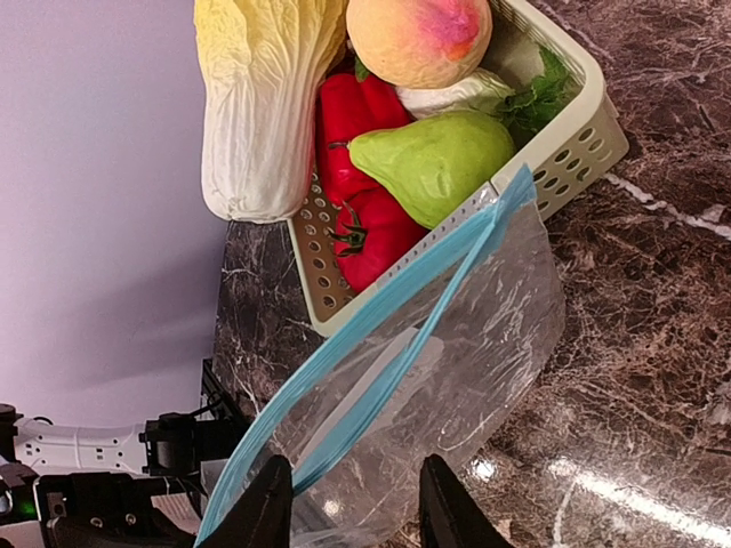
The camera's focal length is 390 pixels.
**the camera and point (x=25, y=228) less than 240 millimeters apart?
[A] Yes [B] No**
B

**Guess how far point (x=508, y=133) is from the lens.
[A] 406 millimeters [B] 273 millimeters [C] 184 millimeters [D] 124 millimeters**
C

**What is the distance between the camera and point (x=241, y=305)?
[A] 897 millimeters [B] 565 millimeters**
B

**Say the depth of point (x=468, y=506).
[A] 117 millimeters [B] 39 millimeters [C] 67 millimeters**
C

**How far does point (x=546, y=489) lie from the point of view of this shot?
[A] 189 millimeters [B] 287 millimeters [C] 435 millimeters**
A

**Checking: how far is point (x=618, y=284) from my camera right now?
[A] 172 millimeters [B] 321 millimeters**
A

